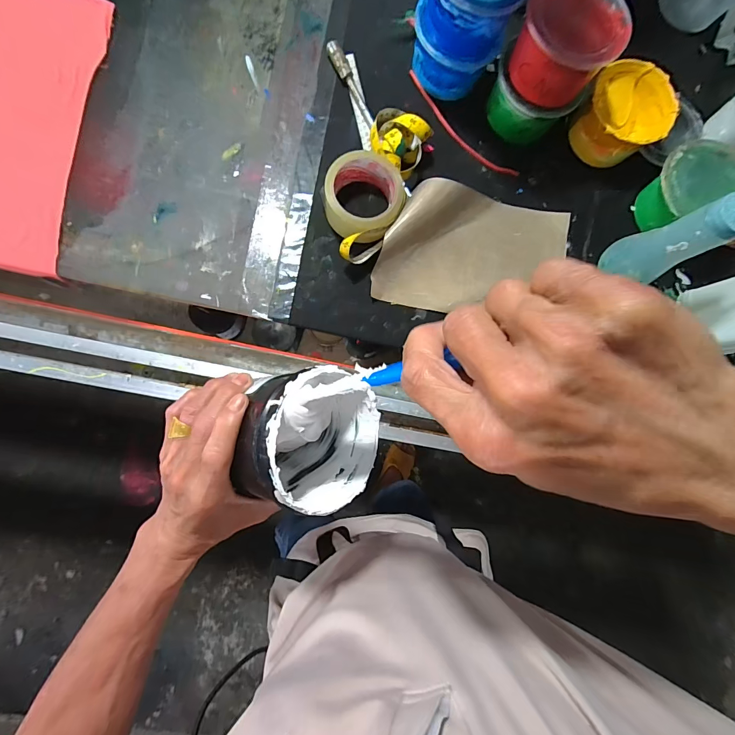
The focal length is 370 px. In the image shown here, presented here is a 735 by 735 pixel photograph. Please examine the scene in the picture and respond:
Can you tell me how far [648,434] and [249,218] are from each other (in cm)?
49.0

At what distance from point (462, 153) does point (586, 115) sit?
0.167m

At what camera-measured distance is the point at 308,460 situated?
1.119 ft

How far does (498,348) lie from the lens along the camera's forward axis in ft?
0.446

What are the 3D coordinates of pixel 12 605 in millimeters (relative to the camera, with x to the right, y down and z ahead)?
(-1062, 712, 1105)

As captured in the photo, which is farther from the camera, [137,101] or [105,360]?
[137,101]

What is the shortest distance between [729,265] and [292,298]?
2.031 feet

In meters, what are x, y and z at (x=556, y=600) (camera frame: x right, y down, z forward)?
(0.645, 0.795, 1.262)

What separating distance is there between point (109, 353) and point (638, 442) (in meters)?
0.492

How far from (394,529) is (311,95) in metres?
0.637

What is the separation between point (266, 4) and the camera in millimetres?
515

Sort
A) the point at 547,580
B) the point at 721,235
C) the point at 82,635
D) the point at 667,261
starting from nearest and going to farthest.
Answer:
the point at 82,635 < the point at 721,235 < the point at 667,261 < the point at 547,580

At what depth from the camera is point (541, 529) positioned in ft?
4.324

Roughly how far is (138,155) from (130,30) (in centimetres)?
17.7

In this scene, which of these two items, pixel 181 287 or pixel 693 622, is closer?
pixel 181 287

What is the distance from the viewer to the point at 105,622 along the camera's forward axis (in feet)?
0.939

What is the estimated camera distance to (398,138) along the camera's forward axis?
464 mm

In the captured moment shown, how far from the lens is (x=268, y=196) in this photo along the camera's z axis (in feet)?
1.606

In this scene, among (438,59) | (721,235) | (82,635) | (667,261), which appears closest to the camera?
(82,635)

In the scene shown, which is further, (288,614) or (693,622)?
(693,622)

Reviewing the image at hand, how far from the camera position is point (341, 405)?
32.4cm

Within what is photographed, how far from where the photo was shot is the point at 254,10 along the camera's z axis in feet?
1.683

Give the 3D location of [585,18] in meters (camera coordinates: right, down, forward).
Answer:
(0.241, -0.386, 0.409)
